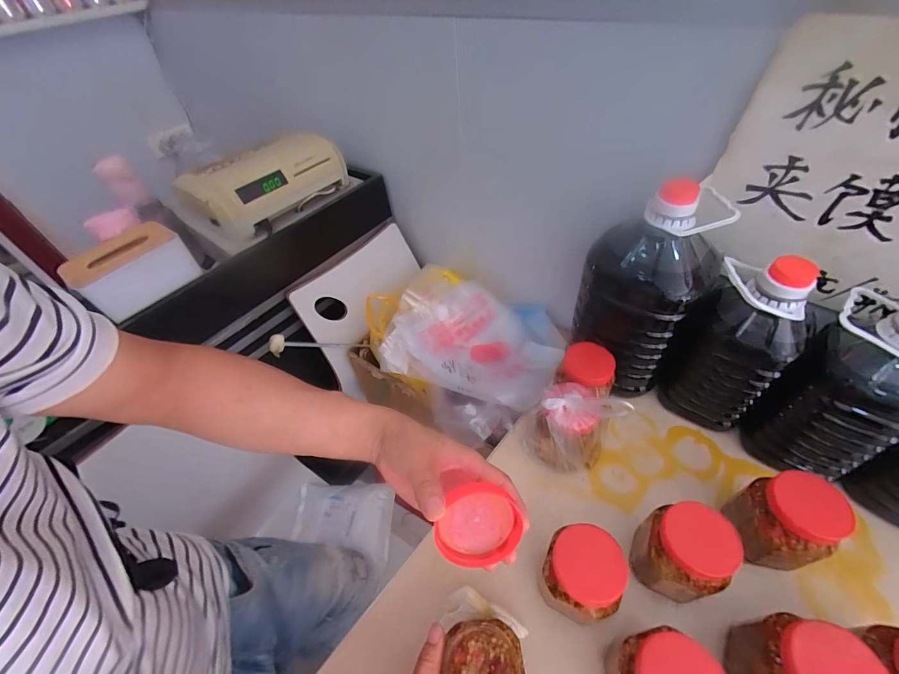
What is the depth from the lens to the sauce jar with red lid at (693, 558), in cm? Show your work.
Edge pixels: (629, 553), (744, 553)
Physical span parallel to the image plane ≈ 12.7 cm
Span in the image = 744 − 629 = 115 px
Focal length ≈ 380 px
Depth = focal length × physical span / span in the image = 380 × 12.7 / 115 = 42.0 cm
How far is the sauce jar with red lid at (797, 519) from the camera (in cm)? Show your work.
Edge pixels: (744, 559), (853, 507)
Physical span parallel to the image plane ≈ 13.7 cm
Span in the image = √((853 − 744)² + (559 − 507)²) = 121 px
Depth = focal length × physical span / span in the image = 380 × 13.7 / 121 = 43.0 cm
